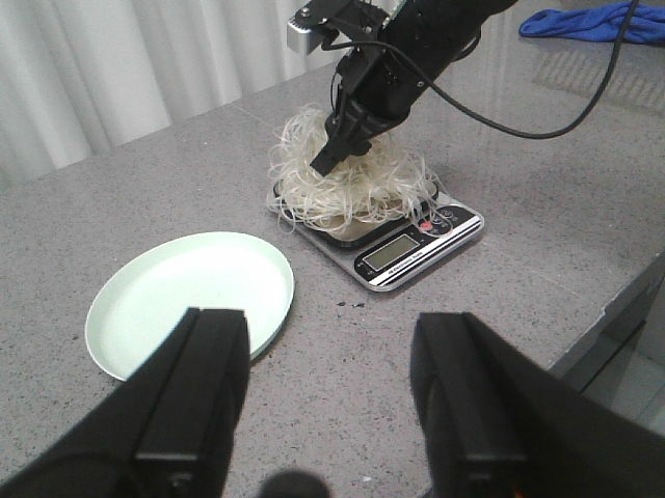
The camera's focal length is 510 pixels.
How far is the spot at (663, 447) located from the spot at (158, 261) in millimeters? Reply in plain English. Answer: Straight line: 501 millimetres.
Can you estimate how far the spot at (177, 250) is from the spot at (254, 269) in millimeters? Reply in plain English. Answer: The distance is about 88 millimetres.
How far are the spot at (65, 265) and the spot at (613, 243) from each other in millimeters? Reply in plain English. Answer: Best guess: 555 millimetres.
